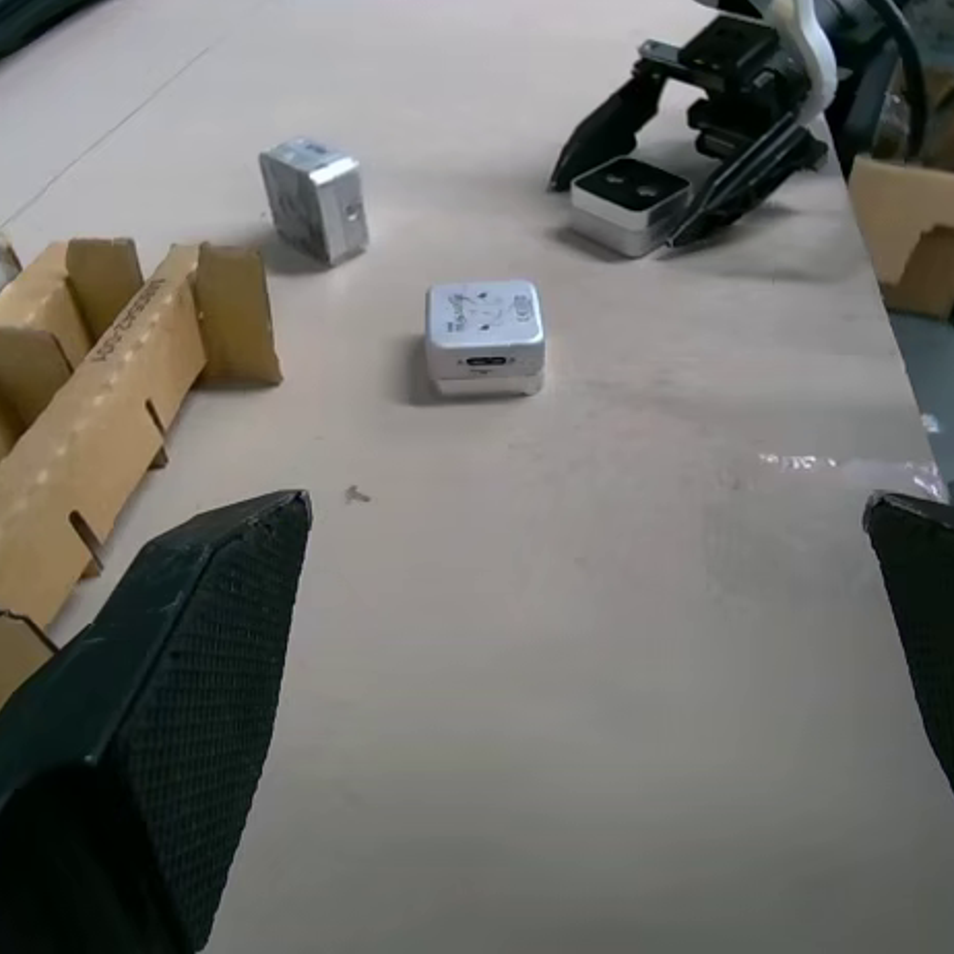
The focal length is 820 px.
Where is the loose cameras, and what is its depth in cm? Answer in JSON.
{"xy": [484, 335], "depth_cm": 26.6}
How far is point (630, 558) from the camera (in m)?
0.225
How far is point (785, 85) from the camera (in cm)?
35.2
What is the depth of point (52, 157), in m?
0.404
